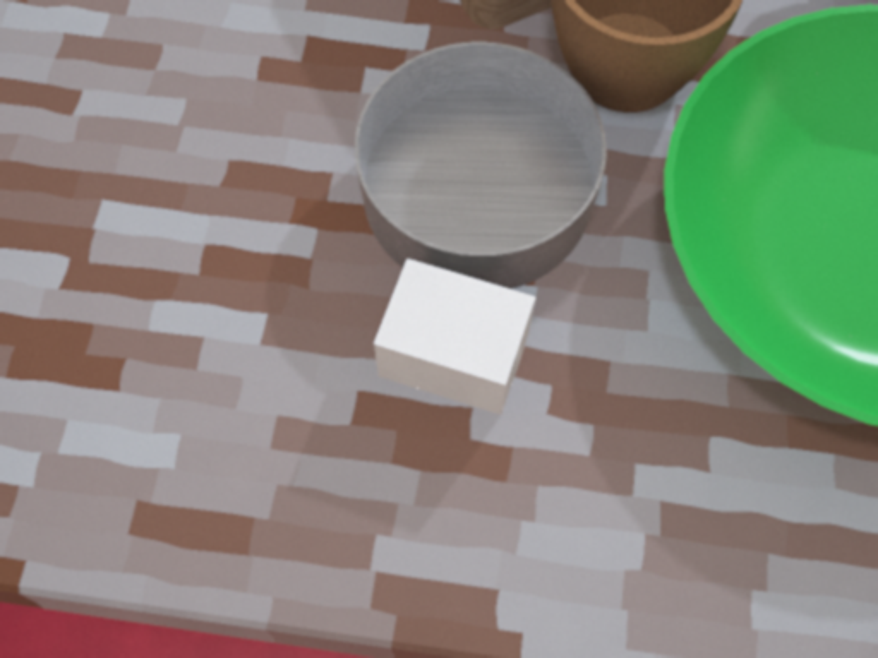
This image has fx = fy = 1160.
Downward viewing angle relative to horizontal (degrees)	66
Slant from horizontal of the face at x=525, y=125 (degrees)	0
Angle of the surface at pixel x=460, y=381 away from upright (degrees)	0
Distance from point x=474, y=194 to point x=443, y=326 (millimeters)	67
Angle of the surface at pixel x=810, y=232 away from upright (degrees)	90
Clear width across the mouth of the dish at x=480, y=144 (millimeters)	84
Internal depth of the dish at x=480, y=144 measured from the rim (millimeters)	25
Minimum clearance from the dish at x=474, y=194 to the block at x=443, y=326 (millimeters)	6
